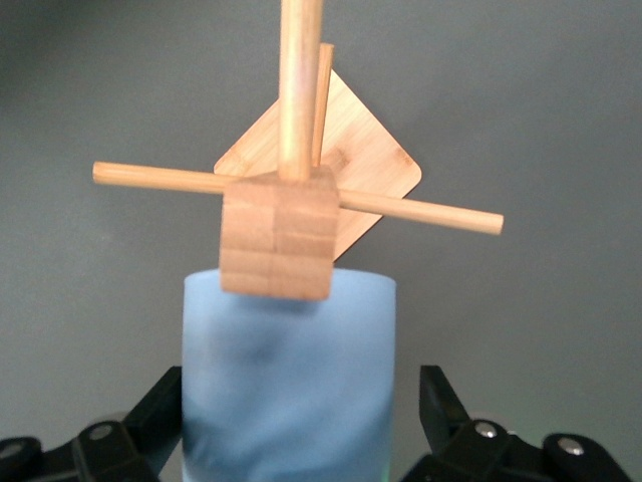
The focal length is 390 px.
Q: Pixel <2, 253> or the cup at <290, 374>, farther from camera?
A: pixel <2, 253>
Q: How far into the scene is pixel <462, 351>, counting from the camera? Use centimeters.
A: 46.1 cm
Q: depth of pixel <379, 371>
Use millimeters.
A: 130 mm
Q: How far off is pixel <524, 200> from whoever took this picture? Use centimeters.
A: 42.5 cm
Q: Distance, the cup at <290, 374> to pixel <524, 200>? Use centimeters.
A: 39.3 cm
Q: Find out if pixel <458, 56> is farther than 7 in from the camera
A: yes
